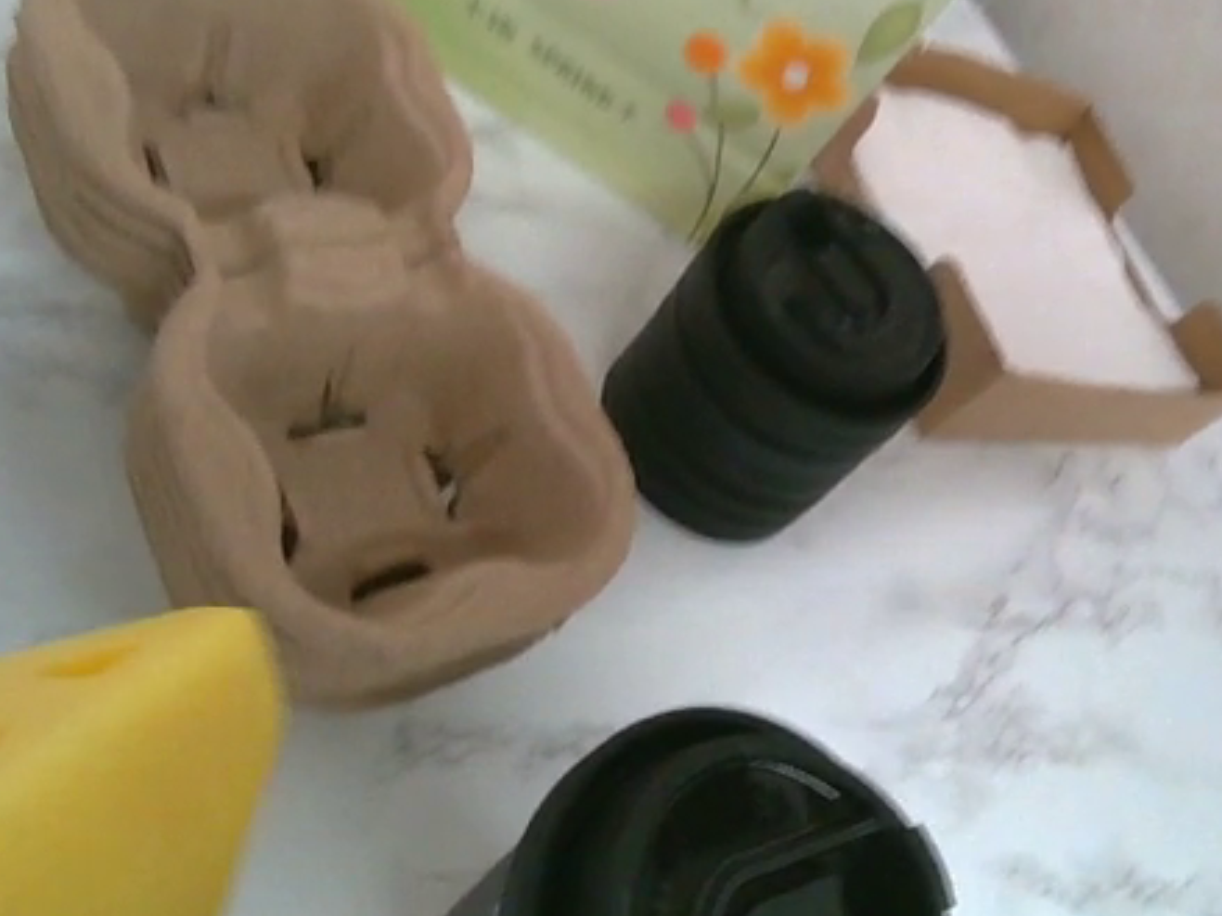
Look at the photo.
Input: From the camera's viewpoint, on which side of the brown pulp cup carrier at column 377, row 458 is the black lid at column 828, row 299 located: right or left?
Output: Right
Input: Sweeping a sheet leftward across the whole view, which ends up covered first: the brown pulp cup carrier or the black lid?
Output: The black lid
